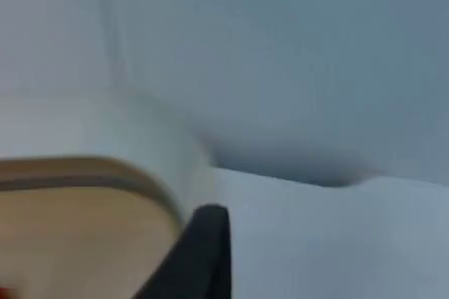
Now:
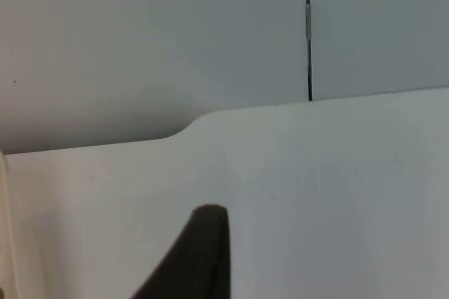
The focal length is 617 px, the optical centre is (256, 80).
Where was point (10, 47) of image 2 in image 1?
[237, 65]
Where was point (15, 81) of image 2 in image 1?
[226, 97]
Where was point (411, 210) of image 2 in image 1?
out of view
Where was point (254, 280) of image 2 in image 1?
out of view
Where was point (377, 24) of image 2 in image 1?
out of view
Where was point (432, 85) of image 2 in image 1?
out of view
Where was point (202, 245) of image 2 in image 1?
on the gripper
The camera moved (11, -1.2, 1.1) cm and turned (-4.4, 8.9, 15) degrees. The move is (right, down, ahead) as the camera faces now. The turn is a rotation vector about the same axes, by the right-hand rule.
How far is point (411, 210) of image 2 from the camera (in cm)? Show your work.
Match in image 1: out of view, so can't triangulate
Depth ≈ 59.1 cm
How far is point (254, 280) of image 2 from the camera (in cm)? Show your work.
Match in image 1: out of view, so can't triangulate
Depth ≈ 55.6 cm
